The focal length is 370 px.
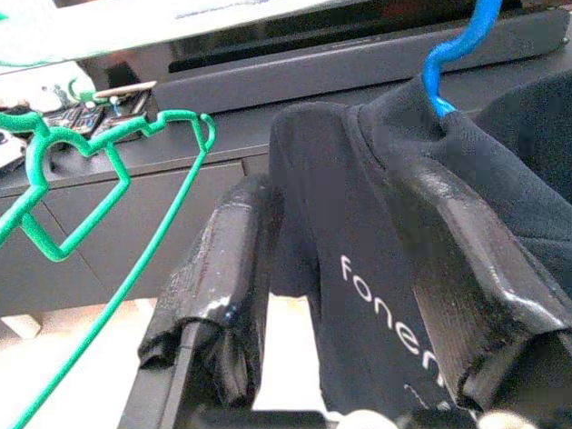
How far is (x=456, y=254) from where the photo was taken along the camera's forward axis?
65mm

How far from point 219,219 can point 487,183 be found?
3.20 inches

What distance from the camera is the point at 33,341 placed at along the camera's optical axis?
1.15m

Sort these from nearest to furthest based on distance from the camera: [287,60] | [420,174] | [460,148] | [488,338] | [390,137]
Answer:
[488,338] < [420,174] < [460,148] < [390,137] < [287,60]

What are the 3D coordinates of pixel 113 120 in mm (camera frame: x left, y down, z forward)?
(371, -203, 781)

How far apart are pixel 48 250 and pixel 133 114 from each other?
70.7 centimetres

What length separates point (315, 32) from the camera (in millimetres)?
774

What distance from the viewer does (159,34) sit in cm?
75.7

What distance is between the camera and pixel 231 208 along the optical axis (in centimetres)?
7.2

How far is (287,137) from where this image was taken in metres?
0.26

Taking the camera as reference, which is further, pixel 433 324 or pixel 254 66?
pixel 254 66

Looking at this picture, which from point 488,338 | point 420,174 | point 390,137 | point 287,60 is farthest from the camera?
point 287,60

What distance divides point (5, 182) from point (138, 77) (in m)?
0.35

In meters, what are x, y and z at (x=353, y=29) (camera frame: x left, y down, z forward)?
(-0.145, -0.396, 0.772)

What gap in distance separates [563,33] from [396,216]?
0.85m

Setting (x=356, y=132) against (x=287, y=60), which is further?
(x=287, y=60)

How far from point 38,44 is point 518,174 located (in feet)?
3.65

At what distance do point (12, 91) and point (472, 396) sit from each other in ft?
3.99

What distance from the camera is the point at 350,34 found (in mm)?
777

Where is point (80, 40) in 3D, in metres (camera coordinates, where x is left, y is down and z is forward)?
(0.446, -0.377, 0.780)

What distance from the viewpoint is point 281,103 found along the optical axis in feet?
2.46

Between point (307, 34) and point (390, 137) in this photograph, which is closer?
point (390, 137)

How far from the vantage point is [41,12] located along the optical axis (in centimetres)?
84.7
